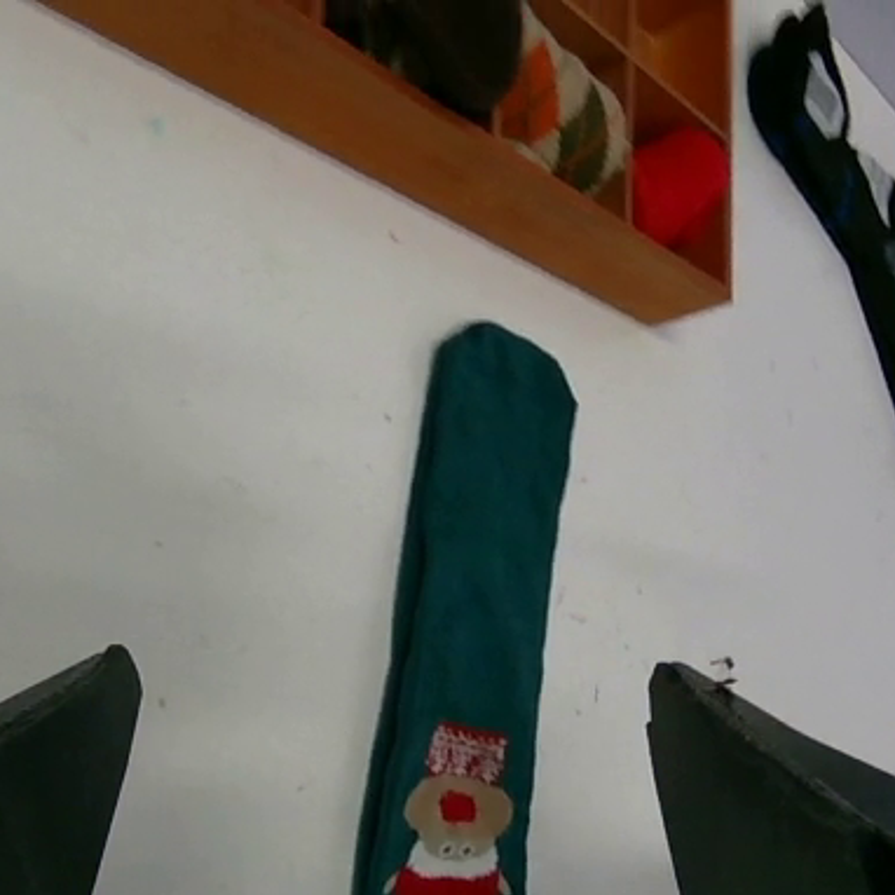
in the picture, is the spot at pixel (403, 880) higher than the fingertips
no
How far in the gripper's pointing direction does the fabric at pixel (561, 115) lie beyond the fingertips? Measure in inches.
11.7
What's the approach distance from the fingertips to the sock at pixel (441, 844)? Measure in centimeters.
6.0
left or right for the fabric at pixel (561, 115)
right
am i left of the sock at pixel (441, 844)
yes
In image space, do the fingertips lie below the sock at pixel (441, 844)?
no
